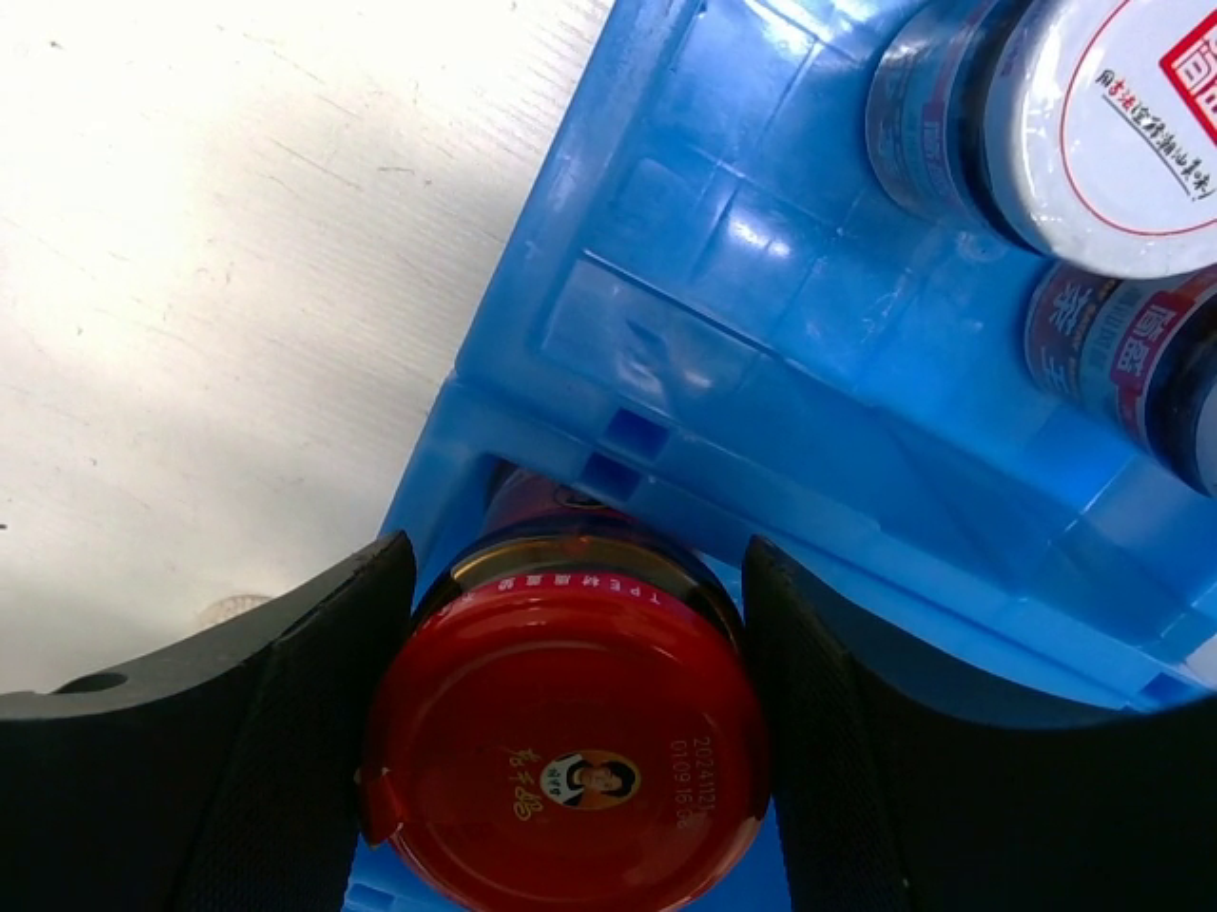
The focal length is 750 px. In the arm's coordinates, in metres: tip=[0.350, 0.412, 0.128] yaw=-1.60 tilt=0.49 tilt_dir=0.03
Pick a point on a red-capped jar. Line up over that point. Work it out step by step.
Red-capped jar: at (565, 760)
Going straight down, the gripper lands at: (577, 550)
Offset right in the image ≈ 0.001 m
Offset up in the image ≈ -0.007 m
Image right, in the arm's axes = (cos(yaw), sin(yaw)) = (cos(-1.60), sin(-1.60)) = (-0.029, -1.000)
Image up, in the arm's axes = (-sin(yaw), cos(yaw)) = (1.000, -0.029)
Move = offset right × image right + offset up × image up = 0.001 × (-0.029, -1.000) + (-0.007) × (1.000, -0.029) = (-0.007, -0.001) m
Goal = tip + move = (0.350, 0.412) + (-0.007, -0.001) = (0.343, 0.411) m
Distance to move = √((-0.007)² + (-0.001)²) = 0.007 m
Lined up to begin with (within 0.02 m)? 0.007 < 0.02, so yes
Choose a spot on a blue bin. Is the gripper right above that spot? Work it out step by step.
Blue bin: at (761, 284)
Going straight down, the gripper lands at: (577, 550)
Offset right in the image ≈ 0.050 m
Offset up in the image ≈ 0.036 m
Image right, in the arm's axes = (cos(yaw), sin(yaw)) = (cos(-1.60), sin(-1.60)) = (-0.029, -1.000)
Image up, in the arm's axes = (-sin(yaw), cos(yaw)) = (1.000, -0.029)
Move = offset right × image right + offset up × image up = 0.050 × (-0.029, -1.000) + 0.036 × (1.000, -0.029) = (0.035, -0.051) m
Goal = tip + move = (0.350, 0.412) + (0.035, -0.051) = (0.385, 0.361) m
Distance to move = √(0.035² + (-0.051)²) = 0.062 m
Lined up (within 0.02 m)? 0.062 ≥ 0.02, so no
